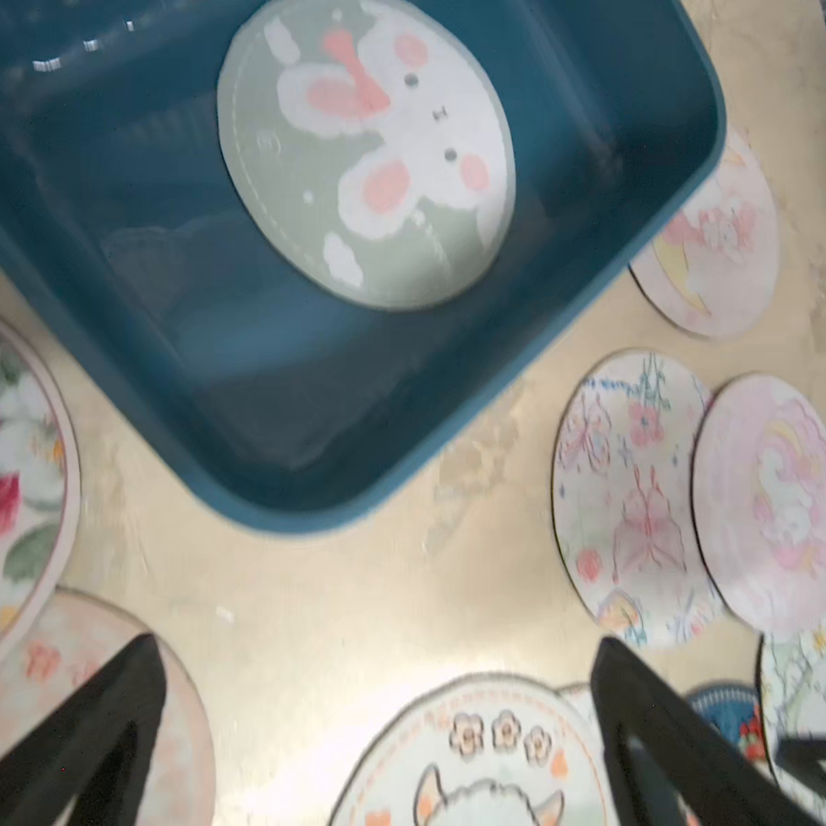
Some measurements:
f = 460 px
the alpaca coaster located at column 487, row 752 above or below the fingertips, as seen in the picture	below
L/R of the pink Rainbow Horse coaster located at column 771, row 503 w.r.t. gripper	right
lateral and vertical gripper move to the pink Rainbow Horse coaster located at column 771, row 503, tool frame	right 28.0 cm, down 13.0 cm
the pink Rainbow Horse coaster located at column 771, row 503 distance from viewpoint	34.5 cm
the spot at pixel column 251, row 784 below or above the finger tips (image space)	below
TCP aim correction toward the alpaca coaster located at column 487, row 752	right 4.9 cm, down 18.2 cm
